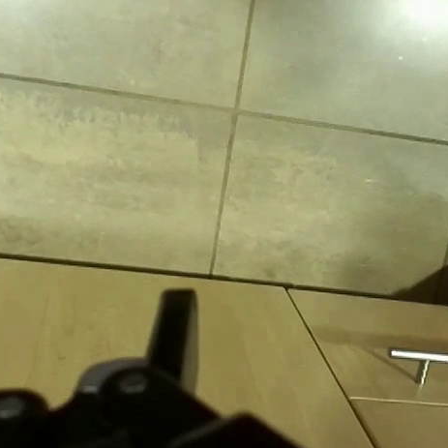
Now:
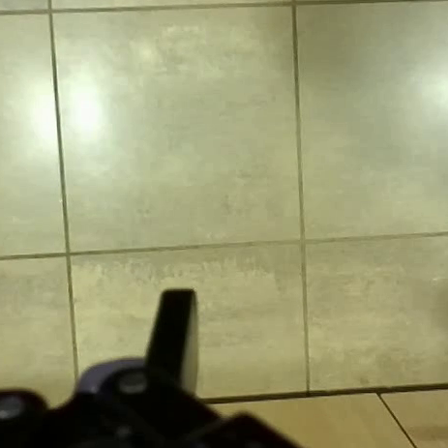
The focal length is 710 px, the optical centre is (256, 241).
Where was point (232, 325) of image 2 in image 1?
[141, 189]
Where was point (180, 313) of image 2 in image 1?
on the gripper
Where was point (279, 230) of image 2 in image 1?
[212, 93]
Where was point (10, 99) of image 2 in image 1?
out of view
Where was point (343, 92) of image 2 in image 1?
out of view
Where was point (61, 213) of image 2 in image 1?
out of view
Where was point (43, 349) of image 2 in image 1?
out of view
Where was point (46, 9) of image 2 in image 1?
out of view
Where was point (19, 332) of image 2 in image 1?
out of view
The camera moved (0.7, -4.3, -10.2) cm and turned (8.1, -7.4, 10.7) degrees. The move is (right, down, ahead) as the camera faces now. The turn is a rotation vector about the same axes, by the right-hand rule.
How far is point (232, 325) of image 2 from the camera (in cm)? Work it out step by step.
Match in image 1: (141, 189)
Lens distortion: small
Corrected for the turn = (141, 189) rotated by (-8.1, 7.4, -10.7) degrees = (235, 303)
Parallax in y = 303 - 325 = -22 px
Pixels from centre = 303 - 241 = 62 px
Depth = (focal length * move down - pixels from centre * move ahead) / parallax = (710 * (-4.3) - 62 * (-10.2)) / (-22) = (-3053 - (-632.4)) / (-22) = -2420.6 / (-22) = 110.0 cm
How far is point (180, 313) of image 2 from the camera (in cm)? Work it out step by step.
Match in image 1: it moves with the camera, so can't triangulate
Depth by eye ≈ 14.0 cm
